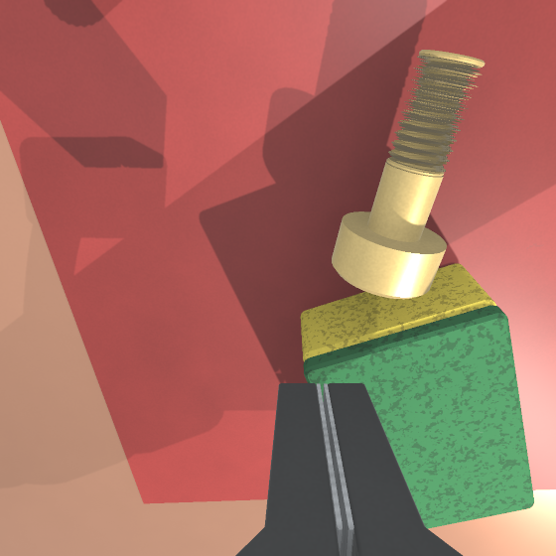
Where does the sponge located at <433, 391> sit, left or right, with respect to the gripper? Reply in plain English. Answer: My answer: right.
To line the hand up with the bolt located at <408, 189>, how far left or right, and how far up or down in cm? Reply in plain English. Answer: Correction is 2.3 centimetres right and 5.5 centimetres up.
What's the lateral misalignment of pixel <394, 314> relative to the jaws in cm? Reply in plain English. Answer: 2.5 centimetres right, roughly.
